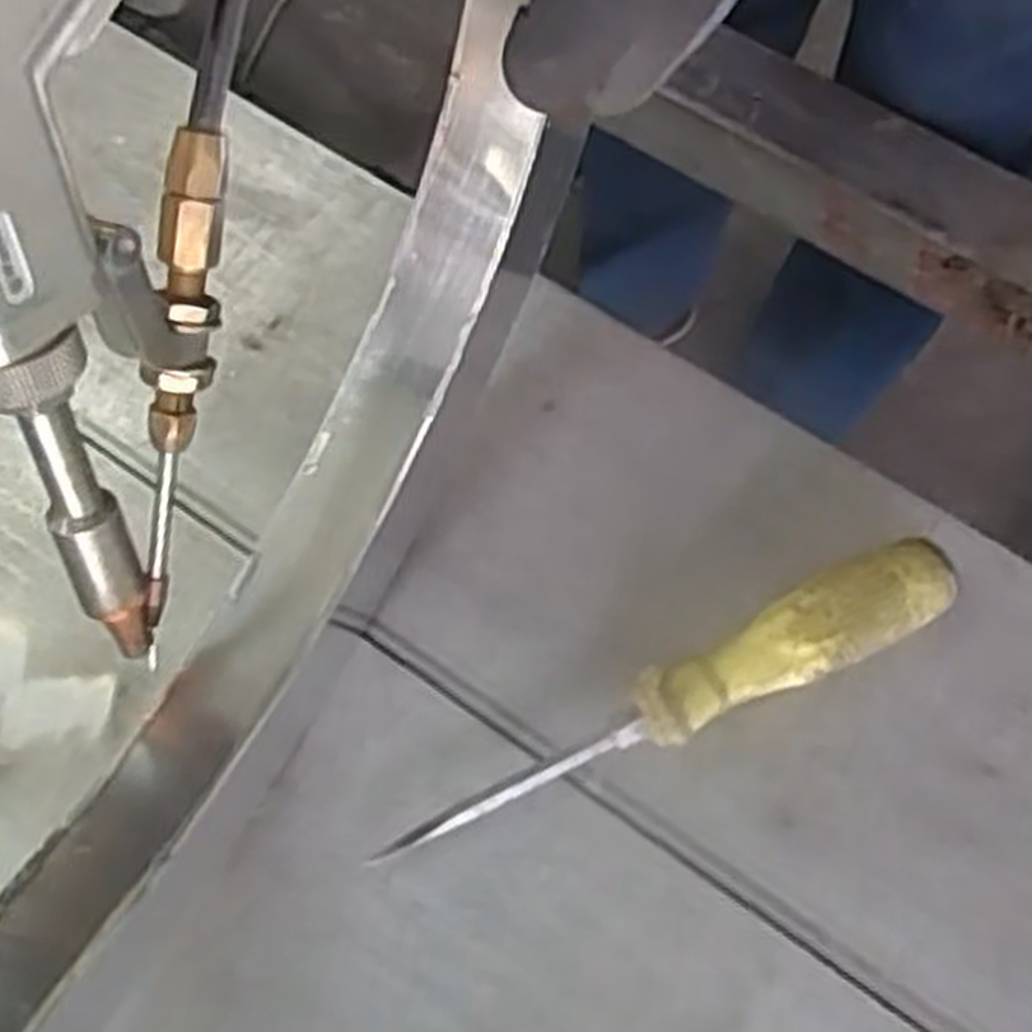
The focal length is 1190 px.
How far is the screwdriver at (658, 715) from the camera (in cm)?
38.3
